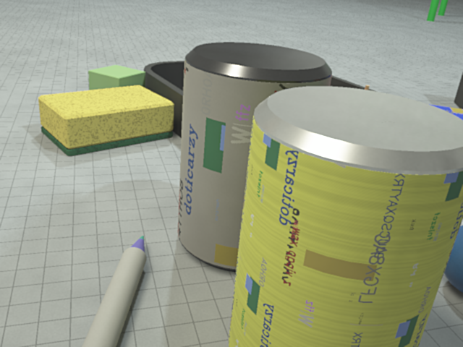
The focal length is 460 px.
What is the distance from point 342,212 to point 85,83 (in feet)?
1.616

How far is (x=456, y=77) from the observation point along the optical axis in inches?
31.11

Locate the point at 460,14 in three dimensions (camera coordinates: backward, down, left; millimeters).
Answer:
(-2275, -790, -1134)

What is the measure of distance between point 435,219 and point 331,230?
29 mm

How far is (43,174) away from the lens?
1.087 feet

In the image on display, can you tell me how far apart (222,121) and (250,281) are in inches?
3.15

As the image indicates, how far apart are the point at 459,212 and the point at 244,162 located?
10.1cm

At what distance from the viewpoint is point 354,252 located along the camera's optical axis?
0.132 metres

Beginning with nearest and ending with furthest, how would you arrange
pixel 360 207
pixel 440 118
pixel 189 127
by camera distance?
pixel 360 207, pixel 440 118, pixel 189 127

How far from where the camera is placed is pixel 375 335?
0.145m

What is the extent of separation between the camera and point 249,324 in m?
0.165

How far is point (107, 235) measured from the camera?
0.881 ft

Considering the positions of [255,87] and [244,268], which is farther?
[255,87]

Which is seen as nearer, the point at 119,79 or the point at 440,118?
the point at 440,118

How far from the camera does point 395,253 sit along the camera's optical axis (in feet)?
0.431

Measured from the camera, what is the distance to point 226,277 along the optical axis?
0.796ft

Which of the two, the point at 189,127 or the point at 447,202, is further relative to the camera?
the point at 189,127

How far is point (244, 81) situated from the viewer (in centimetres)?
20.0

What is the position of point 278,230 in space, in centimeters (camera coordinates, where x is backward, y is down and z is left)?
(-14.2, 1.8, -1.4)

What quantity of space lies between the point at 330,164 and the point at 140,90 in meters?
0.333

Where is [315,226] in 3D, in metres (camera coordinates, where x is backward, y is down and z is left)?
(-0.133, 0.015, -0.024)

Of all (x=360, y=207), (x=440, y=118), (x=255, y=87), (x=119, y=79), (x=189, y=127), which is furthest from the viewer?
(x=119, y=79)
